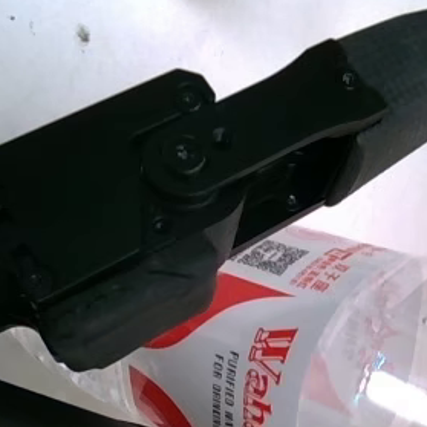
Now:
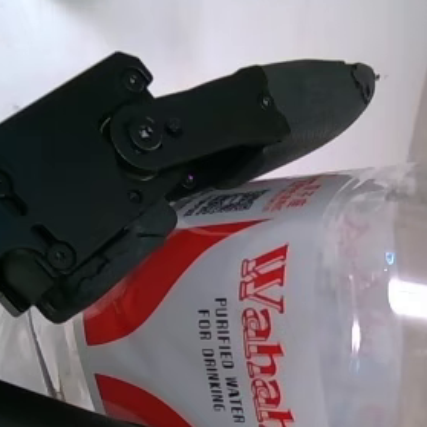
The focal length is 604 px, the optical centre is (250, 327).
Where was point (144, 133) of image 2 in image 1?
moved
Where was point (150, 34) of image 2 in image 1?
[279, 30]
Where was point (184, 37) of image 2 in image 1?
[318, 32]
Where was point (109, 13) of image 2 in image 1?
[235, 4]
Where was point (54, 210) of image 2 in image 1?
moved
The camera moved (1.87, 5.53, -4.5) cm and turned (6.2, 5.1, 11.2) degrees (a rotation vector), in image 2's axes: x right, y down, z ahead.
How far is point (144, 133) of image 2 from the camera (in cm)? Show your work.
In image 1: it moved, so can't triangulate
Depth by eye ≈ 8.3 cm
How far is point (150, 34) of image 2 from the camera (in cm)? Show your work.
In image 1: (279, 30)
Lens distortion: small
Corrected for the turn = (279, 30) rotated by (-6.2, -5.1, -11.2) degrees = (176, 111)
Parallax in y = 111 − 34 = 77 px
Pixels from centre = 111 − 327 = -216 px
Depth = (focal length × move down − pixels from centre × move ahead) ÷ parallax = (604 × 5.53 − (-216) × (-4.5)) ÷ 77 = (3340.12 − 972) ÷ 77 = 2368.12 ÷ 77 = 30.8 cm
